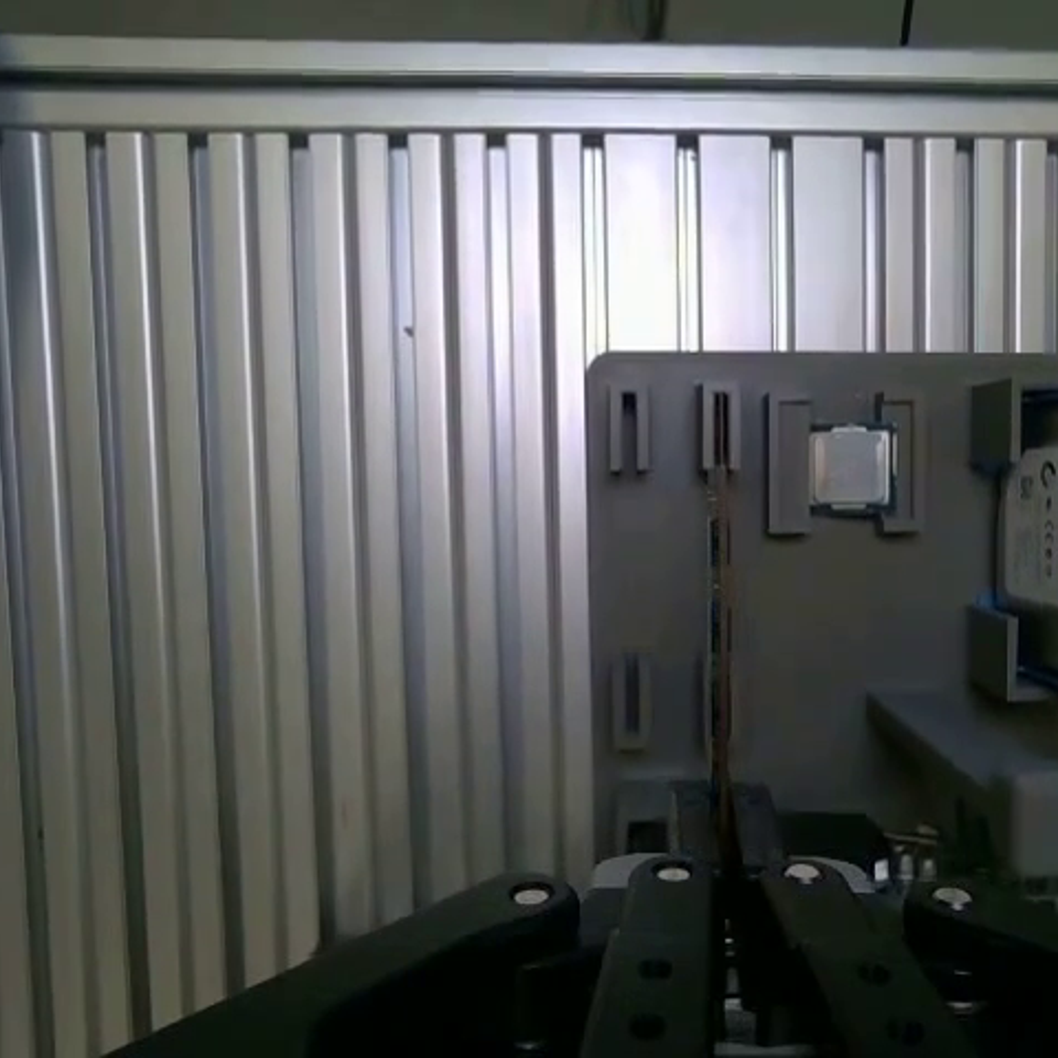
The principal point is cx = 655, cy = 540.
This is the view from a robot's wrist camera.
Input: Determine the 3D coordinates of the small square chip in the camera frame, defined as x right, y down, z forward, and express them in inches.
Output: (3.1, -1.2, 13.9)
